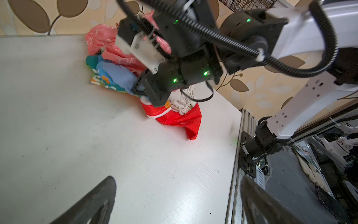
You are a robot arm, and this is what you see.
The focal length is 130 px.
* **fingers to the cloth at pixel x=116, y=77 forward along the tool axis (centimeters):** 26.8
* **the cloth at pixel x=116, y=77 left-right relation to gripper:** left
